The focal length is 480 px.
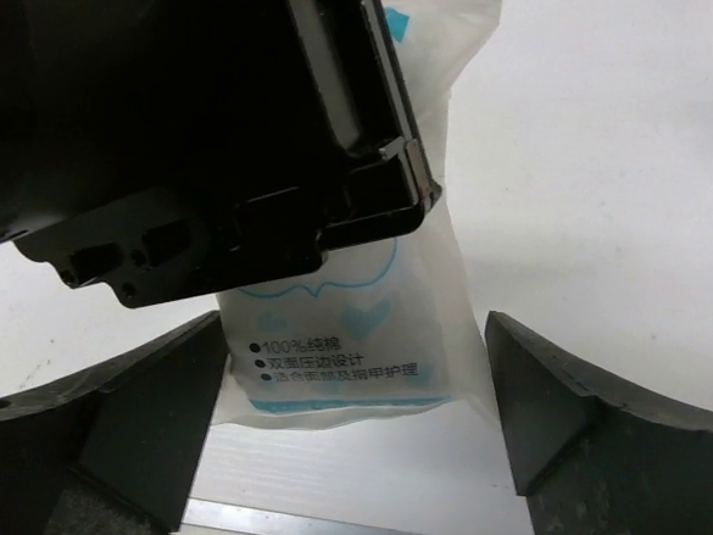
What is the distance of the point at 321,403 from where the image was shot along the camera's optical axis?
135 mm

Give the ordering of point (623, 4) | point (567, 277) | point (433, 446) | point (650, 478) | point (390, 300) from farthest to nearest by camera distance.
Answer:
point (623, 4) → point (567, 277) → point (433, 446) → point (390, 300) → point (650, 478)

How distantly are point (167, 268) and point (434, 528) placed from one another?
0.272 m

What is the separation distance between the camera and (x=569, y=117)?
36.4cm

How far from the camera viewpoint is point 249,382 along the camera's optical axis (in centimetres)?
13.9

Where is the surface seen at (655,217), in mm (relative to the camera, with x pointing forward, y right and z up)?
(330, 213, 36)

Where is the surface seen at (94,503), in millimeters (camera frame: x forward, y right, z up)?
(82, -44, -40)

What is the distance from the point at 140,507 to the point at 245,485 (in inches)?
9.43

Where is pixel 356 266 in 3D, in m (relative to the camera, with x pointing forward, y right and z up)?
(0.121, 0.000, 0.000)

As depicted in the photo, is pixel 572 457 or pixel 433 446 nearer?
pixel 572 457

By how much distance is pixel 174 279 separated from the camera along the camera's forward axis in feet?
0.295

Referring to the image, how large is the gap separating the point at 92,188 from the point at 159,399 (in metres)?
0.057

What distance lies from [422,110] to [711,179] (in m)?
0.306

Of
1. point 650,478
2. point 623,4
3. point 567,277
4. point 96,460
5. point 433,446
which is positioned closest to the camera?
point 650,478

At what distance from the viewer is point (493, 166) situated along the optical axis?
1.180 feet

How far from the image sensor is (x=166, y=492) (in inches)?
4.27

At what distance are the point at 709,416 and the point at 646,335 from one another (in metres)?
0.270

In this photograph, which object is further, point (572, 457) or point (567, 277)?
point (567, 277)

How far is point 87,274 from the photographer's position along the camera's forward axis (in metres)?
0.095

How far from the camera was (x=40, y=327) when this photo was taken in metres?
0.372

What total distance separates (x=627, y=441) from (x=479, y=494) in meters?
0.258

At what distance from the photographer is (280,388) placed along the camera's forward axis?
137 millimetres
